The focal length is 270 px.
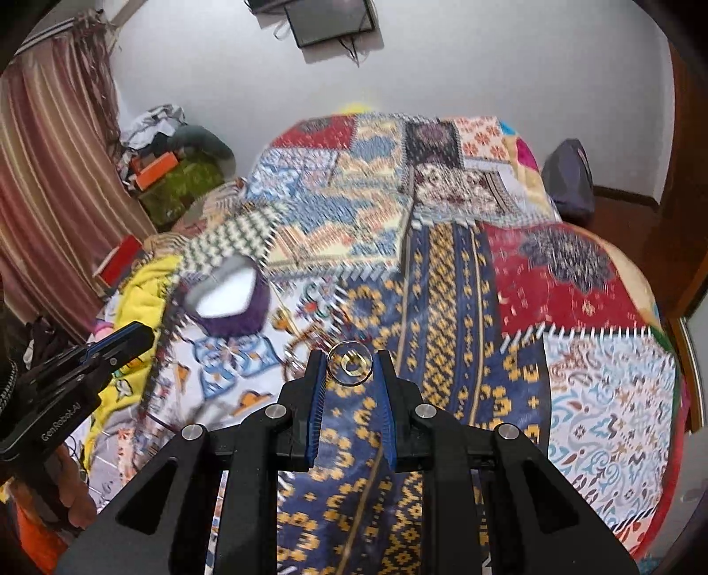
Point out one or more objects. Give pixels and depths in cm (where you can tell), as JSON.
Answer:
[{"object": "striped curtain", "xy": [48, 199]}, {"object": "plain silver ring", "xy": [350, 364]}, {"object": "tin", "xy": [230, 304], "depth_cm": 27.8}]

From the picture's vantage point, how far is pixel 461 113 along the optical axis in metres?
1.101

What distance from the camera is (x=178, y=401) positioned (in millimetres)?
221

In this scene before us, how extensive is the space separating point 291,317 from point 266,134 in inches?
62.15

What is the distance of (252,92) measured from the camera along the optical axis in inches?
47.52

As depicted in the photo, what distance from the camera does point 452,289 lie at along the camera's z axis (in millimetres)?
244

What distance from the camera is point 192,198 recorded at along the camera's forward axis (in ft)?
3.787

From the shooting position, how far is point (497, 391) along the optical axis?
0.493ft

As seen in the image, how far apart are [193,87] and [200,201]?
931 mm

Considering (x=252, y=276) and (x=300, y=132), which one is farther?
(x=300, y=132)

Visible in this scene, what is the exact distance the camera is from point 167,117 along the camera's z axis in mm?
1140

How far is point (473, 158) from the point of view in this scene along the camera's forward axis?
0.548 meters

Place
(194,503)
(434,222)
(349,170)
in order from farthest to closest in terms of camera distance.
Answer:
1. (349,170)
2. (434,222)
3. (194,503)

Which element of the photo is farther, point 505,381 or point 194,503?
point 505,381

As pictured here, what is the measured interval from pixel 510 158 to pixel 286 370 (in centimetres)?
68.8

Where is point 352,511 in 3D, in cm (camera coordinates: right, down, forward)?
(0.4, 14.1, 13.5)

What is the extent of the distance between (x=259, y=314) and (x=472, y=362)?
20.6cm

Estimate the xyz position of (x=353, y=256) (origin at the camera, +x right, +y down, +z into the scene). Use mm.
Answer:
(8, -38, 285)
